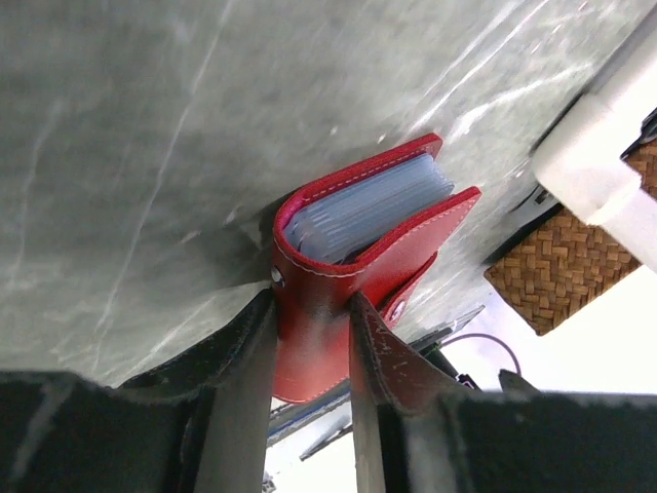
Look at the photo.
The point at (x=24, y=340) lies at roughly 0.104 m from the camera.
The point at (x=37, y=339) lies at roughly 0.106 m from the camera.
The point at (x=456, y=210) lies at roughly 0.143 m from the camera.
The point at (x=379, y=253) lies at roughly 0.123 m from the camera.
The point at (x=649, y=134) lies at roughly 0.332 m from the camera.
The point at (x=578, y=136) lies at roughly 0.213 m from the camera.
